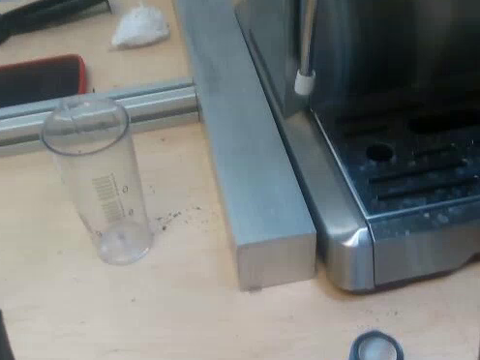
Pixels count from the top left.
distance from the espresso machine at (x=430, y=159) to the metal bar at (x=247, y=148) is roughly 5 in
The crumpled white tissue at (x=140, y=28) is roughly 2 in across.
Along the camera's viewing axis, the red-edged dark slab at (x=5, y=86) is 22 in out.
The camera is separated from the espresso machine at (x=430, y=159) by 15 in.
